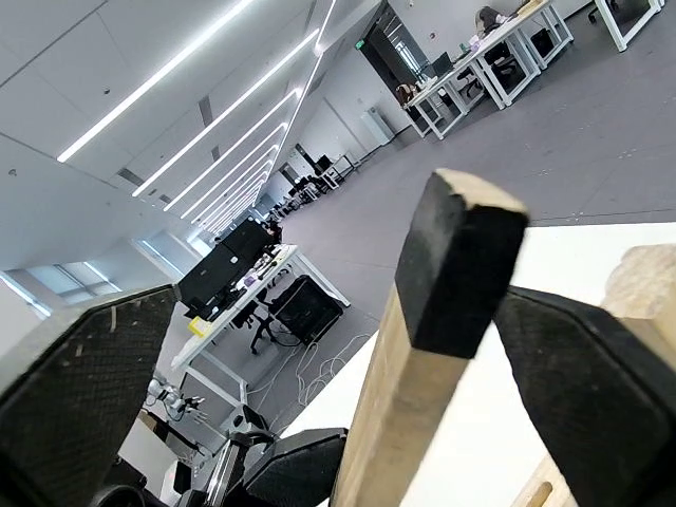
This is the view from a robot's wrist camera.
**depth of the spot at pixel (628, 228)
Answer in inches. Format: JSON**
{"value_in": 16.7}

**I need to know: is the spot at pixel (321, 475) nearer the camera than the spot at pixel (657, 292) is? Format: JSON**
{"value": false}

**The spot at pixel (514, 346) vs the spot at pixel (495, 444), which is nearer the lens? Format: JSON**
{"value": "spot at pixel (514, 346)"}

